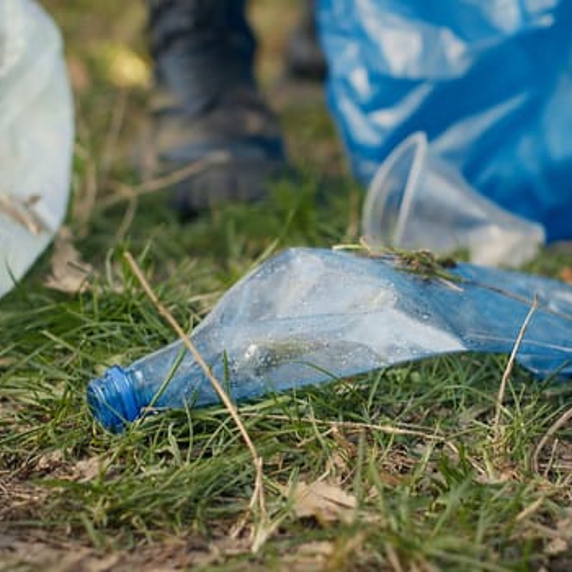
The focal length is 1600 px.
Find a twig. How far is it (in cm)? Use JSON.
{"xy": [219, 393], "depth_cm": 75.3}
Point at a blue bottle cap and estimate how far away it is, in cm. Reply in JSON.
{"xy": [113, 399], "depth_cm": 77.2}
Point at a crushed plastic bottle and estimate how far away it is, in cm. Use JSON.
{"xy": [371, 332], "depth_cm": 78.7}
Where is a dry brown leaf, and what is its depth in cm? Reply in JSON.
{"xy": [2, 203], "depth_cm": 93.9}
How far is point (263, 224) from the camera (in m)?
1.06
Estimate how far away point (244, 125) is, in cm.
117.7
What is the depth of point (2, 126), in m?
0.97
